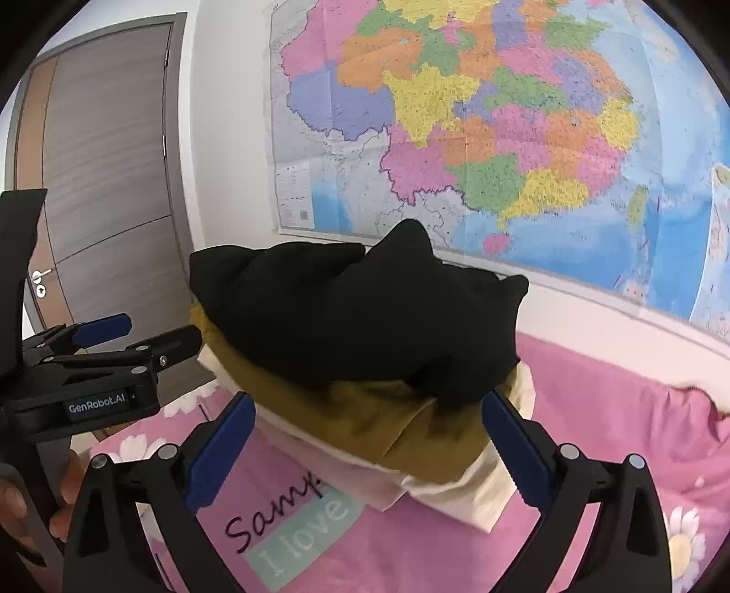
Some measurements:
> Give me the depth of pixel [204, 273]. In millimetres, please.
339 millimetres or so.
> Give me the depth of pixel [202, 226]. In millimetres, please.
1160 millimetres or so.
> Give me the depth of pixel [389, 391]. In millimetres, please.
208 millimetres or so.
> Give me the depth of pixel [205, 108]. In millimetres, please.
813 millimetres or so.
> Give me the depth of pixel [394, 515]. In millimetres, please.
196 millimetres or so.
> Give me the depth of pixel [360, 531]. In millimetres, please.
186 millimetres or so.
